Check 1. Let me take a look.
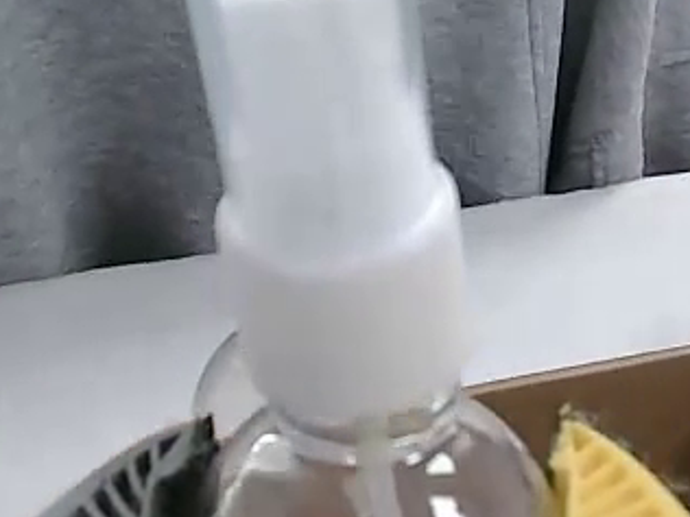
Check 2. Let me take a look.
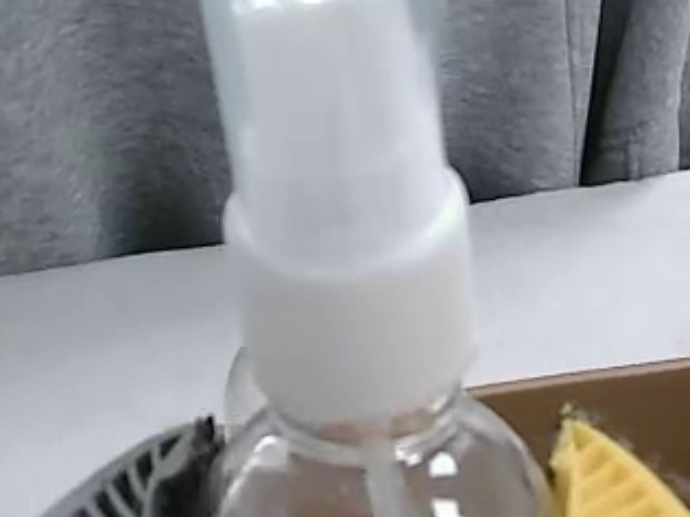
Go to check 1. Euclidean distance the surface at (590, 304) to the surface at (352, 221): 28.0 cm.
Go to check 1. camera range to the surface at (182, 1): 32.7 cm.
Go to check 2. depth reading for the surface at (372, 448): 10.3 cm.
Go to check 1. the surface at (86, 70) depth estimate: 33.8 cm.
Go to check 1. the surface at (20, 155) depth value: 33.3 cm.
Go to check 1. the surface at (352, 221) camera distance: 8.9 cm.
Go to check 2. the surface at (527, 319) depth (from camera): 33.7 cm.
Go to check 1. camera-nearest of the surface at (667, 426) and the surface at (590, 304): The surface at (667, 426).
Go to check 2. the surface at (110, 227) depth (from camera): 36.5 cm.
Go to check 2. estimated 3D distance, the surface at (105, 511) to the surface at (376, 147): 4.9 cm.
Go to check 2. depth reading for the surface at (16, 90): 31.7 cm.
